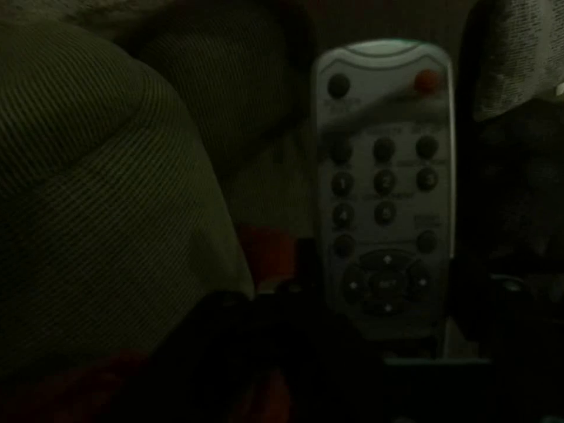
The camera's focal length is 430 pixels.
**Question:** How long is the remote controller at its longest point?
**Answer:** About 0.099m

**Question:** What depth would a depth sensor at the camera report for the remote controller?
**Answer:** About 0.137m

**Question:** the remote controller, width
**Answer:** About 0.045m

